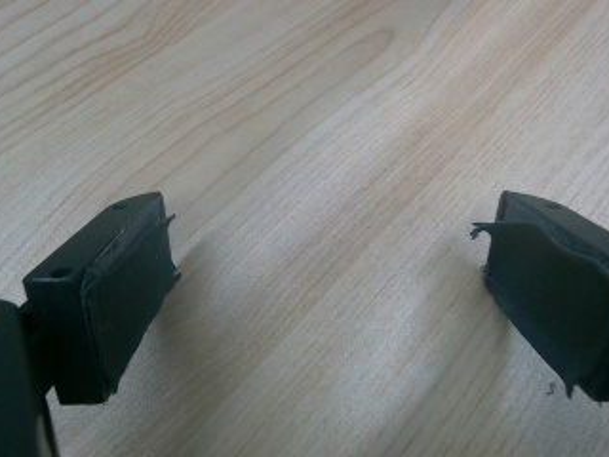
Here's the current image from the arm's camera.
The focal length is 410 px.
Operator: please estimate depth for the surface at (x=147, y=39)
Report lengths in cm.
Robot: 14.5 centimetres
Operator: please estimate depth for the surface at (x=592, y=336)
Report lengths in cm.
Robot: 7.0 centimetres
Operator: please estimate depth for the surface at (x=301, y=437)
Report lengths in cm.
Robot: 9.5 centimetres
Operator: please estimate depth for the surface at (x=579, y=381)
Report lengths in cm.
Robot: 7.3 centimetres
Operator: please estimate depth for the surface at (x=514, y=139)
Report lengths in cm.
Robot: 13.1 centimetres
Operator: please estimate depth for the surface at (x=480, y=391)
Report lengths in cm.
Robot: 10.0 centimetres
